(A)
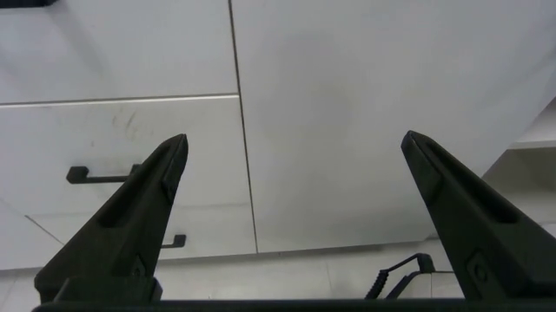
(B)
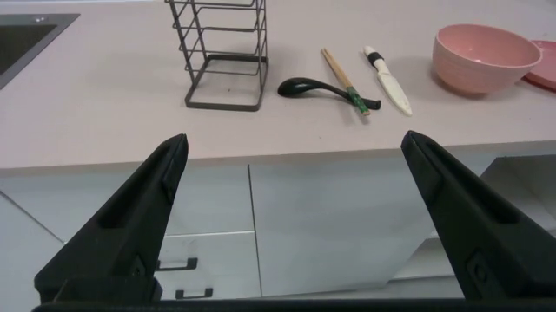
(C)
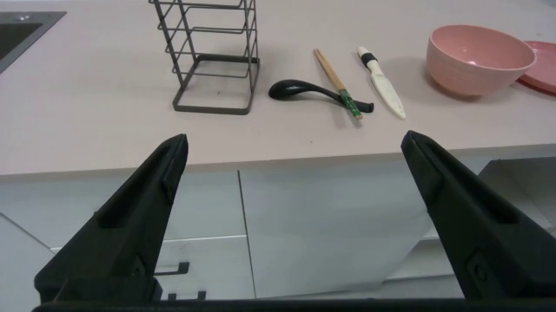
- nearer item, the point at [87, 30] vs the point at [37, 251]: The point at [37, 251].
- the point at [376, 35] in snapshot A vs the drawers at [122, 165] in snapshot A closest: The point at [376, 35] in snapshot A.
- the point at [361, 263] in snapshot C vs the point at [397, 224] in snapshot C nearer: The point at [397, 224] in snapshot C.
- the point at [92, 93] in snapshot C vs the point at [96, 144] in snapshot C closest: The point at [96, 144] in snapshot C.
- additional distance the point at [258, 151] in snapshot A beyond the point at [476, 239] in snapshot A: 29 cm.
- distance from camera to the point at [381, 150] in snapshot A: 39 cm.
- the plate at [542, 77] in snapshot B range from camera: 47 cm.
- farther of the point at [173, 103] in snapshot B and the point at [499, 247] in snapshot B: The point at [173, 103] in snapshot B.
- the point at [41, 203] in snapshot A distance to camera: 43 cm.
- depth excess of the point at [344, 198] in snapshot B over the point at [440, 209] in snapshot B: 38 cm.
